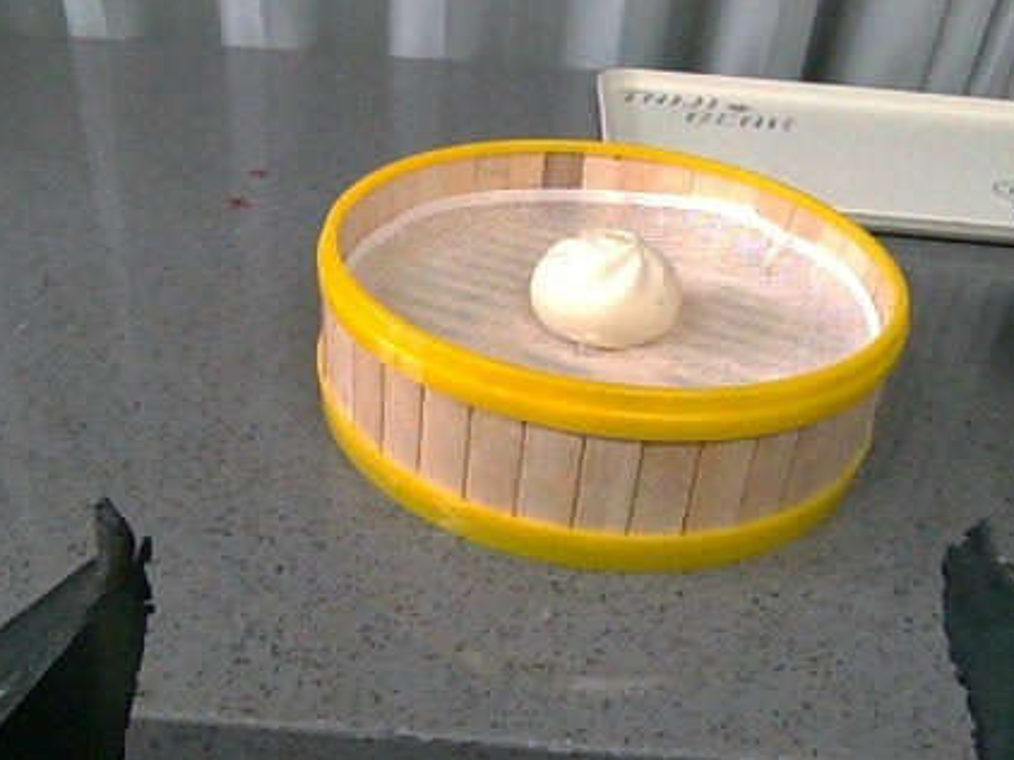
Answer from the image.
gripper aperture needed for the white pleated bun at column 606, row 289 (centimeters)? Approximately 5.7 cm.
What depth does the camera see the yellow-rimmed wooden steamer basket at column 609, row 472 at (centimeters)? Approximately 28.0 cm.
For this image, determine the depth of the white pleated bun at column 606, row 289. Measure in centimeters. Approximately 35.1 cm.
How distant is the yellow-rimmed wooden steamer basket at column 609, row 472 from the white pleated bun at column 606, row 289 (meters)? Approximately 0.093 m.
